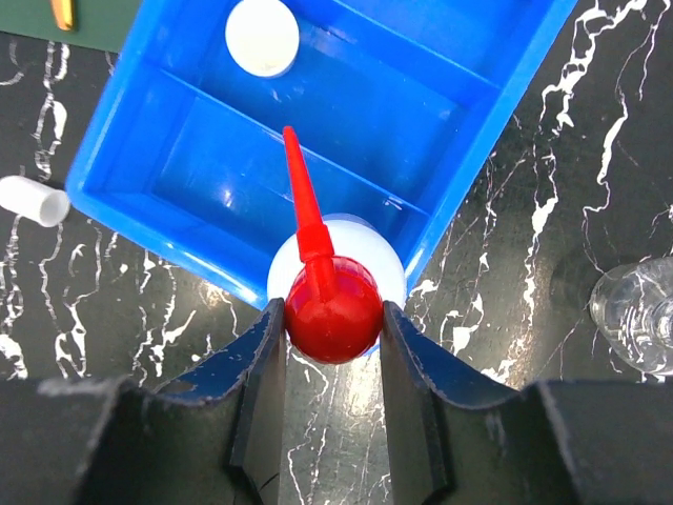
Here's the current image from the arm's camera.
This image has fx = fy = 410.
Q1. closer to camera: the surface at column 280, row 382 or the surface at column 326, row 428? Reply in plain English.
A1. Looking at the surface at column 280, row 382 and the surface at column 326, row 428, what sits nearer the lens is the surface at column 280, row 382.

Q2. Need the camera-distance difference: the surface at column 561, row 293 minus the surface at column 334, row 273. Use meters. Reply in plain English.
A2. Relative to the surface at column 334, row 273, the surface at column 561, row 293 is further back by 0.179 metres.

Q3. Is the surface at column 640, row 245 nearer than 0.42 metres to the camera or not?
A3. yes

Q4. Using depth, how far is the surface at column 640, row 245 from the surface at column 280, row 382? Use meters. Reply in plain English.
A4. The straight-line distance between the surface at column 640, row 245 and the surface at column 280, row 382 is 0.309 metres.

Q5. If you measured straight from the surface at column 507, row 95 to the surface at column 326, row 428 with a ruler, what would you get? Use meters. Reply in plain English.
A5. The distance from the surface at column 507, row 95 to the surface at column 326, row 428 is 0.272 metres.

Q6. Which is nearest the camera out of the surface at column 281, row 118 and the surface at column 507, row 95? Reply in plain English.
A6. Looking at the surface at column 281, row 118 and the surface at column 507, row 95, the camera sits closer to the surface at column 507, row 95.

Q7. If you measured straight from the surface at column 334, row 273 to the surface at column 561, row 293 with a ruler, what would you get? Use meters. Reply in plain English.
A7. distance from the surface at column 334, row 273 to the surface at column 561, row 293 is roughly 0.247 metres

